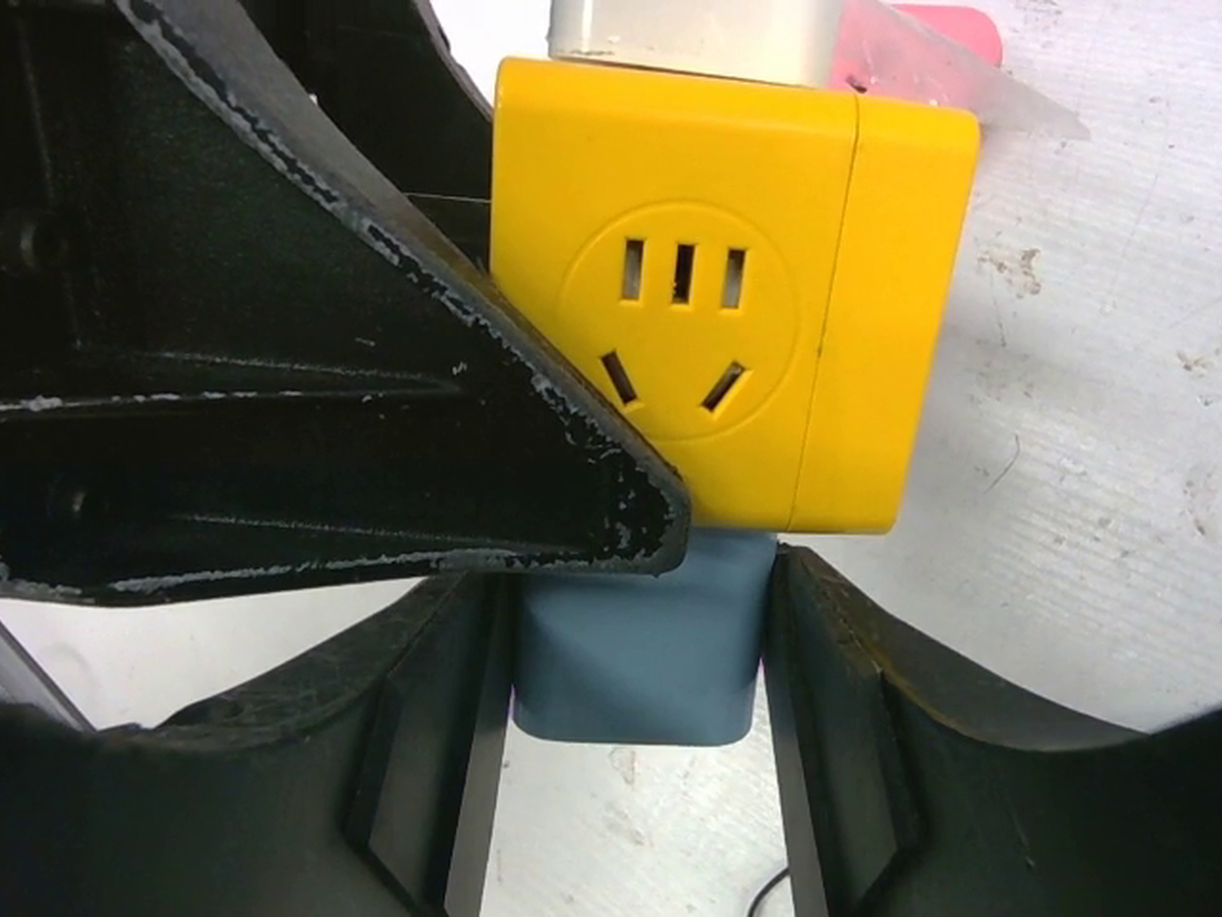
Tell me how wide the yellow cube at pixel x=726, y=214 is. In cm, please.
5.6 cm.
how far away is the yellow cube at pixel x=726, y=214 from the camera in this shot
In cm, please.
9.9 cm.
